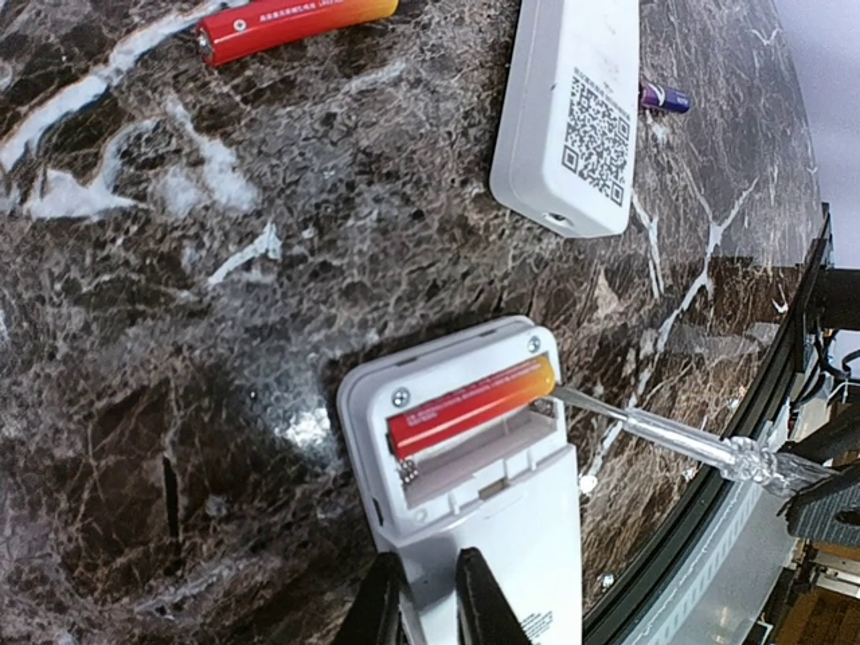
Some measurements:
Left of the end effector or right of it, where's the purple battery @ <659, 97>?
right
Compute the distance along the gripper's forward axis from the finger tips to the purple battery @ <659, 97>.
roughly 9.9cm
To point directly at the purple battery @ <659, 97>, which way does the arm need to shift in the wrist camera view, upward or downward?
up
